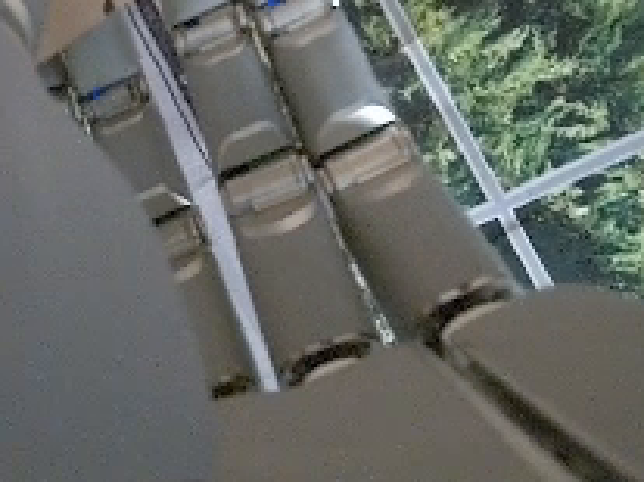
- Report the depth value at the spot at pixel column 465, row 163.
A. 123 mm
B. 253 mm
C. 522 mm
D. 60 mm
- C. 522 mm
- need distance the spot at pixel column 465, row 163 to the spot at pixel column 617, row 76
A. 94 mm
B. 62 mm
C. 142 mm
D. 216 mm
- A. 94 mm
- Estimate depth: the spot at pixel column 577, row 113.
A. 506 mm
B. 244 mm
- A. 506 mm
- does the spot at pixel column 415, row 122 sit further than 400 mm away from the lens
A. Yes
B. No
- A. Yes
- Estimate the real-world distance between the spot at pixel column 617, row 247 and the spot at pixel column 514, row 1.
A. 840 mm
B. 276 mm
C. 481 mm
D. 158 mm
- D. 158 mm
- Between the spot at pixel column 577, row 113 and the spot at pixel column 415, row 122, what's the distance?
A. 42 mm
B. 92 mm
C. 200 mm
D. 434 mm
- B. 92 mm
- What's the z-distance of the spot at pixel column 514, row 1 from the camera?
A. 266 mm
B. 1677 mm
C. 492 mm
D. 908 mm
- C. 492 mm
